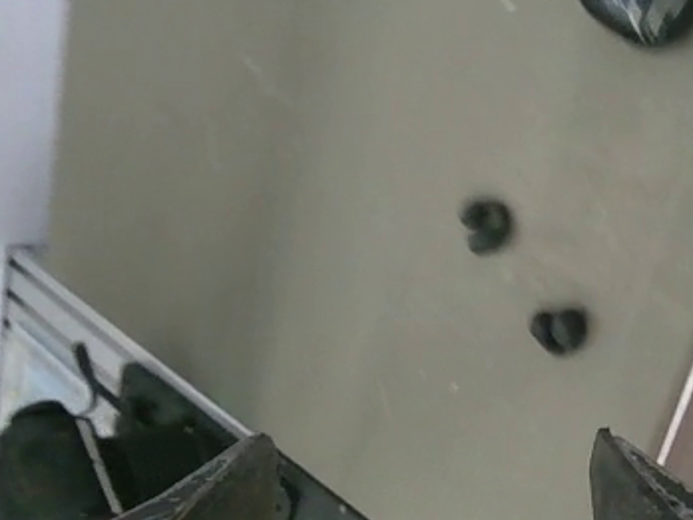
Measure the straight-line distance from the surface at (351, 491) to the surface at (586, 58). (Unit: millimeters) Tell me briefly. Just about 270 millimeters.
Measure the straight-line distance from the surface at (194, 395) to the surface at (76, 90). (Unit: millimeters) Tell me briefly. Just about 260 millimeters.
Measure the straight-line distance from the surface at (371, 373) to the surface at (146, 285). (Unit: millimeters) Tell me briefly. Just about 227 millimeters.
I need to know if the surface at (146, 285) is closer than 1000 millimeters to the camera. yes
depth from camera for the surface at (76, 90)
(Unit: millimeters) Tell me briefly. 647 millimeters, roughly.
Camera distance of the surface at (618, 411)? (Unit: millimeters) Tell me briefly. Its depth is about 327 millimeters.
